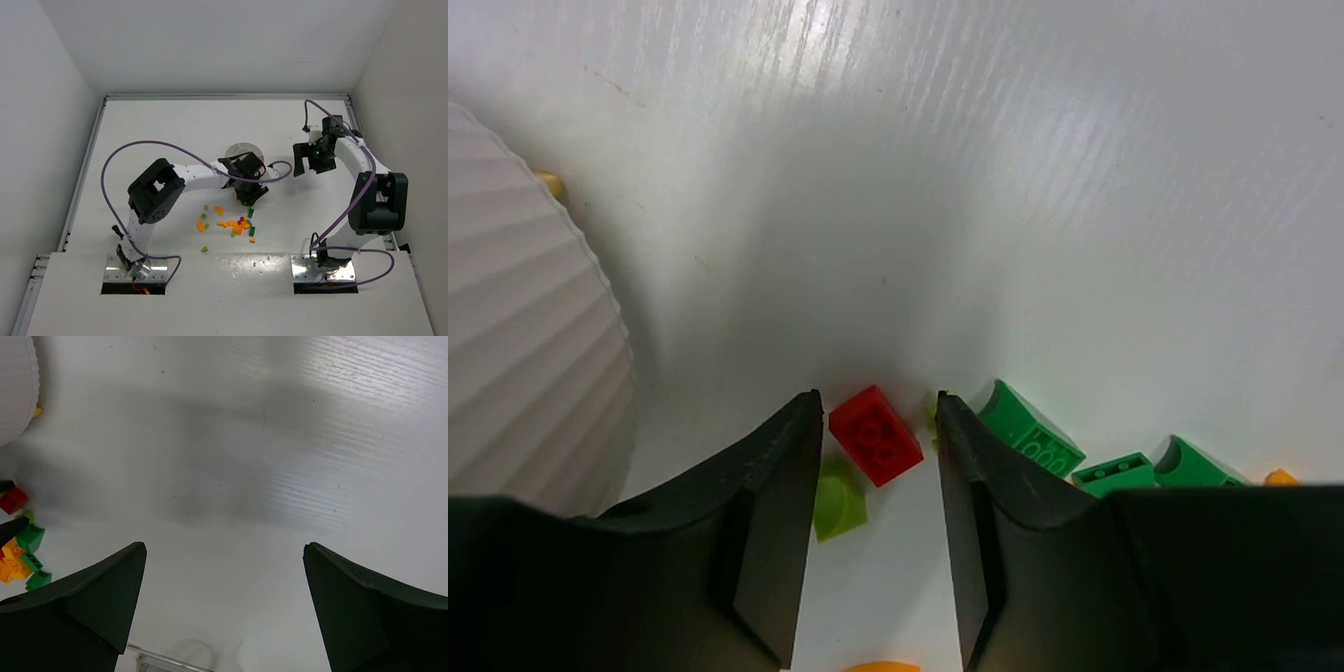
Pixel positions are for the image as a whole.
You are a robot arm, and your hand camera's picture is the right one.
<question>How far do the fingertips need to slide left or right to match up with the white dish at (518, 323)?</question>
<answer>0.049m left.</answer>
